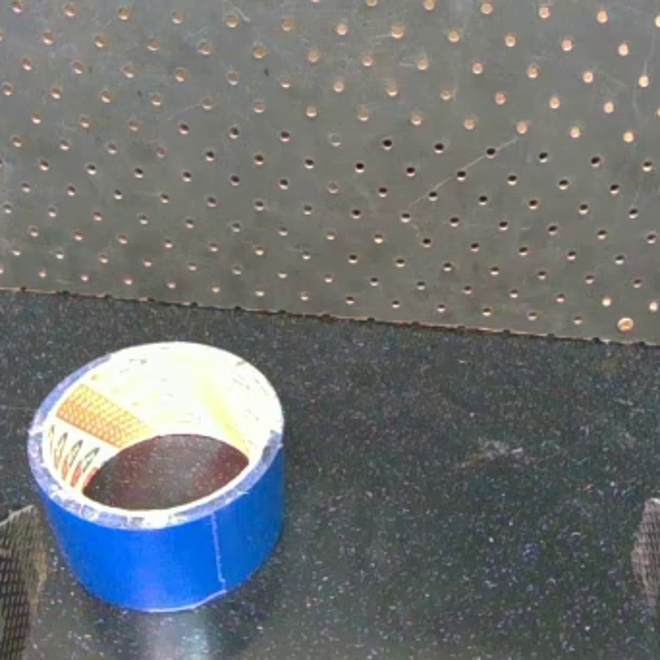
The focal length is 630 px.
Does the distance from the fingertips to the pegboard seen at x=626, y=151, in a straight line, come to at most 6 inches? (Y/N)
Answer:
N
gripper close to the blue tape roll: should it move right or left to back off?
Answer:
right
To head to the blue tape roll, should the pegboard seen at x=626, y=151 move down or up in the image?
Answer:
down
